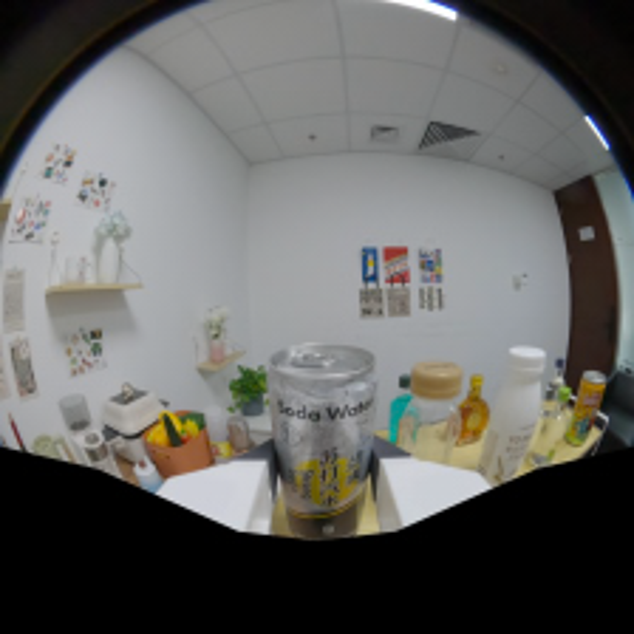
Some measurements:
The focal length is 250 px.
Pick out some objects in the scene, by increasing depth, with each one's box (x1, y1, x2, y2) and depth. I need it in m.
- clear jar with lid: [396, 362, 464, 464]; 0.149 m
- amber glass bottle: [456, 374, 490, 444]; 0.249 m
- teal bottle: [388, 374, 413, 444]; 0.270 m
- white plastic bottle: [133, 456, 164, 492]; 0.422 m
- brown fruit basket: [144, 427, 215, 478]; 0.577 m
- green potted plant: [229, 365, 266, 416]; 1.336 m

